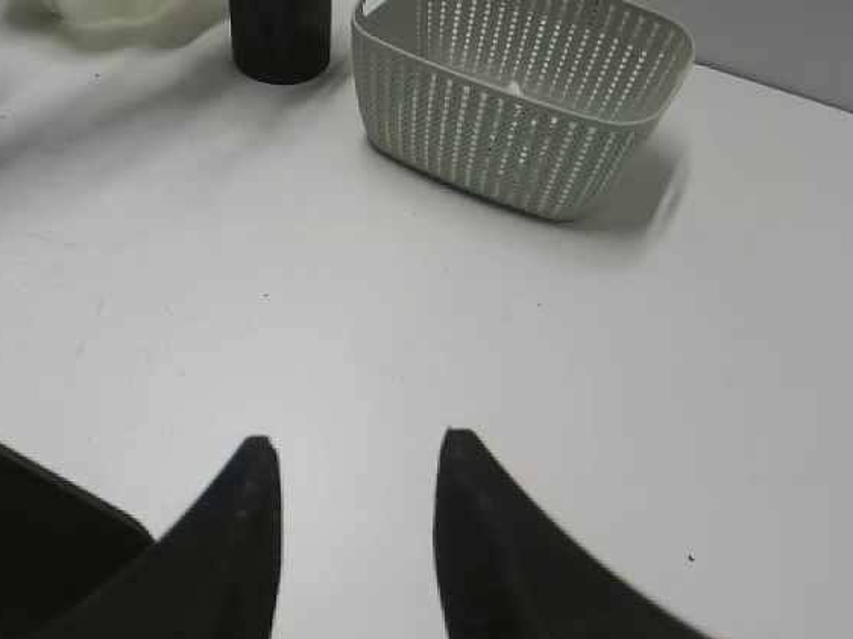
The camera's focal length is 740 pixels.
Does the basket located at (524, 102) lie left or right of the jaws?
Should be right.
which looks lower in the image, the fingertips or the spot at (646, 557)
In the image, the spot at (646, 557) appears lower than the fingertips.
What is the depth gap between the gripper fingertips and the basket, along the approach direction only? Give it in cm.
Close to 34.2 cm.
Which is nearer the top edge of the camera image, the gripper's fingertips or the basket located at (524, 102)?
The basket located at (524, 102) is nearer the top of the camera image than the gripper's fingertips.
